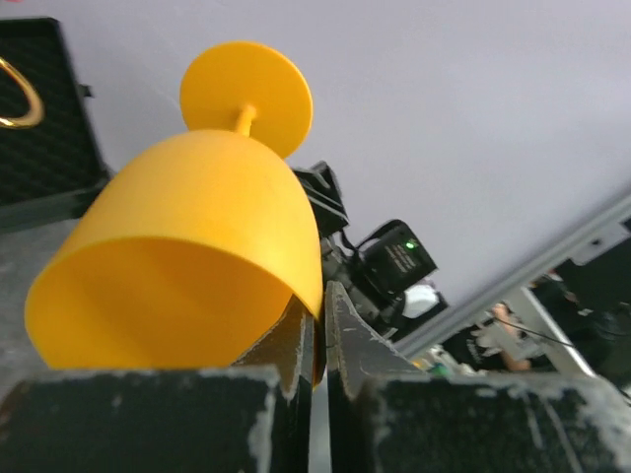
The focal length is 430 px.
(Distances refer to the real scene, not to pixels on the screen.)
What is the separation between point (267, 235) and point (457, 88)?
67.9cm

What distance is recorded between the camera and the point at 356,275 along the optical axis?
40.3 cm

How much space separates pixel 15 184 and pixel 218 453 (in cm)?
52.6

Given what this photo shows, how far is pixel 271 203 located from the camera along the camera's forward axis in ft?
0.42

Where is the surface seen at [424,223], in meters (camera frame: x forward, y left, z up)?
(0.778, -0.201, 0.024)

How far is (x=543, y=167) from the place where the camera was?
2.347 ft

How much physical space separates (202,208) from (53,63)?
0.59 m

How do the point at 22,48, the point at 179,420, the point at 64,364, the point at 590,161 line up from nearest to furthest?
the point at 179,420
the point at 64,364
the point at 22,48
the point at 590,161

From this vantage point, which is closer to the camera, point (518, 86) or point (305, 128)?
point (305, 128)

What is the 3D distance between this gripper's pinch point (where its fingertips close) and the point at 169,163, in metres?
0.07

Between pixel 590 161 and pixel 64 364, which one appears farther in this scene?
pixel 590 161

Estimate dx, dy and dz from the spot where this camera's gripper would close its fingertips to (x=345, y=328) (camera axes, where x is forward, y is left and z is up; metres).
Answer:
(-0.051, -0.004, -0.002)

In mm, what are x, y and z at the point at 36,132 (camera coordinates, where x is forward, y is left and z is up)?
(492, 317, 119)

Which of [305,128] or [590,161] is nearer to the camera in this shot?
[305,128]

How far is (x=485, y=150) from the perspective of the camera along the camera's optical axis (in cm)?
72.1

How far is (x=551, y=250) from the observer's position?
0.76 meters

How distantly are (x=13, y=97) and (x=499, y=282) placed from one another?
2.637ft

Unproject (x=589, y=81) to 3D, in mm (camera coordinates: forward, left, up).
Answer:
(660, -437, 248)

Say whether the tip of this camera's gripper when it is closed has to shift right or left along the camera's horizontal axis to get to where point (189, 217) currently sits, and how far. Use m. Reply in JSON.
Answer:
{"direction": "left", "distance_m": 0.035}

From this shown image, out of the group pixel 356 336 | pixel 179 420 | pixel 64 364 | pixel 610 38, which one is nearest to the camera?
pixel 179 420

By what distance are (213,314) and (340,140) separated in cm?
62.8

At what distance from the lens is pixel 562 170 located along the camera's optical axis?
2.336 ft

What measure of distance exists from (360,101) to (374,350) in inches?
27.39

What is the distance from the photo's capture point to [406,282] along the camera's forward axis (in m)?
0.40

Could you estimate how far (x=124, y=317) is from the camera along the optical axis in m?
0.15

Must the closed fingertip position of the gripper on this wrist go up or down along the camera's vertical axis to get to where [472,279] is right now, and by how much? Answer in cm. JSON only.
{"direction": "down", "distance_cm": 6.3}

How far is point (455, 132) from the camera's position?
2.363 feet
